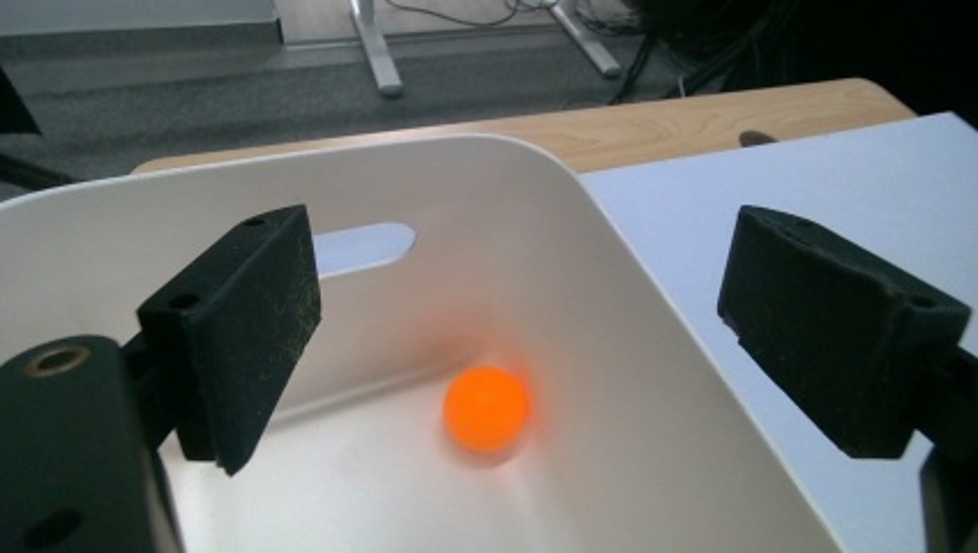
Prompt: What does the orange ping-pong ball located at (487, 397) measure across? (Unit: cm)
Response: Around 4.0 centimetres across.

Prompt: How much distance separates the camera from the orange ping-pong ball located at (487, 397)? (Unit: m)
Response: Approximately 0.241 metres.

